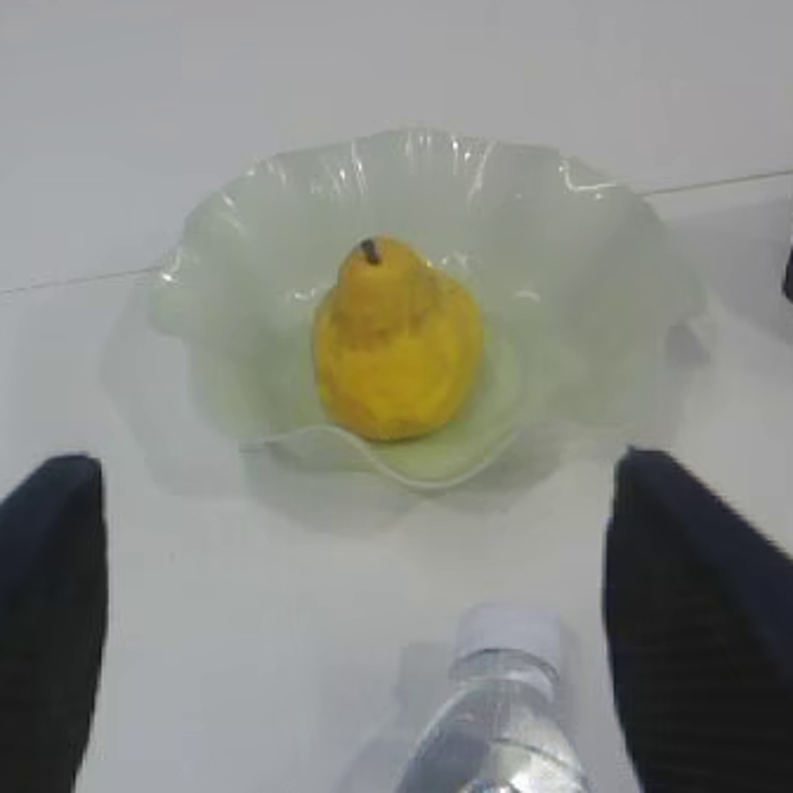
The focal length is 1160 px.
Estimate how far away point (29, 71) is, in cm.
74.2
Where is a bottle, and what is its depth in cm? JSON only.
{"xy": [492, 770], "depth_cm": 30.6}
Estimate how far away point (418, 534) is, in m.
0.429
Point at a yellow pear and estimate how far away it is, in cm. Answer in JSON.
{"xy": [397, 329], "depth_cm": 42.9}
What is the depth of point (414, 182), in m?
0.550
